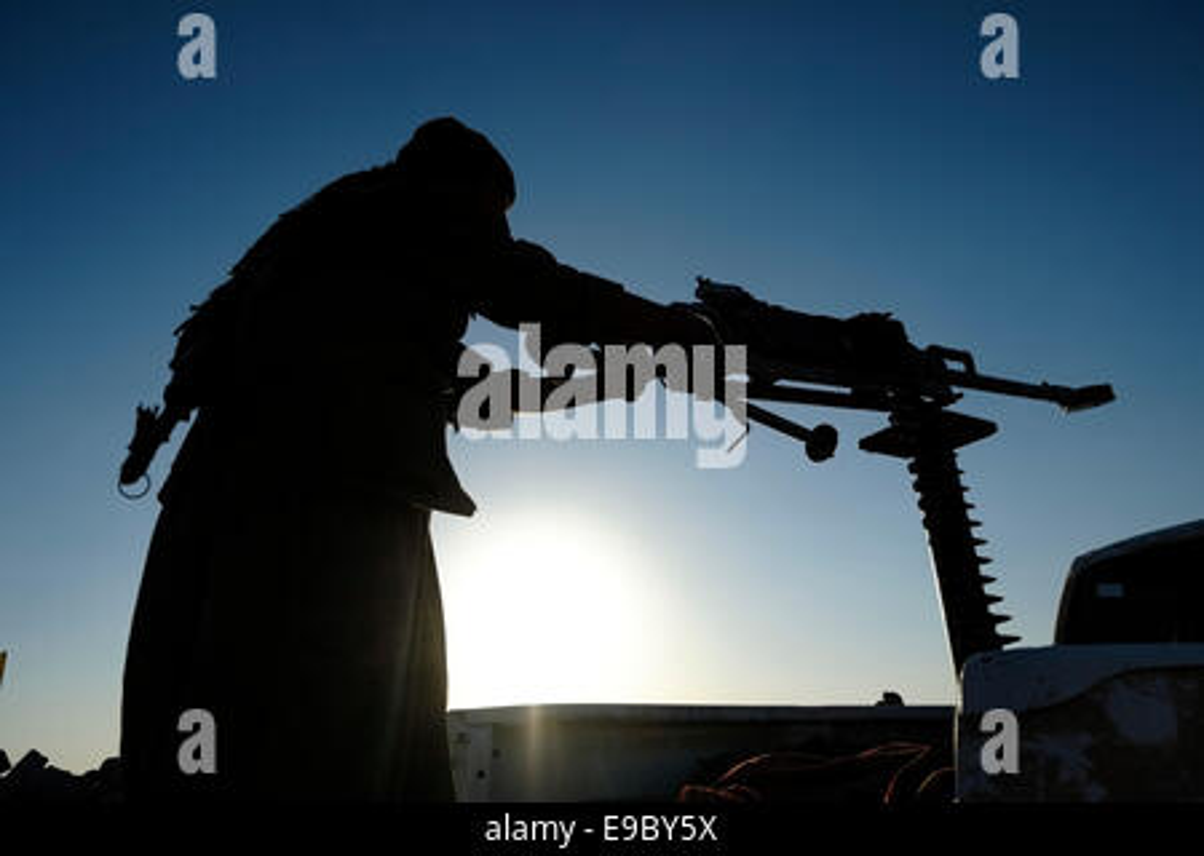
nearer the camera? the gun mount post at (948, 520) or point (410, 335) point (410, 335)
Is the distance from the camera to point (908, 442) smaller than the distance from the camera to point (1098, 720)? Nope
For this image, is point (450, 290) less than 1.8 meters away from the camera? Yep
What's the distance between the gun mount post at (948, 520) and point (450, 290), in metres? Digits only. 1.70
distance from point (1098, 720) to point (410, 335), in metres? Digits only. 0.74
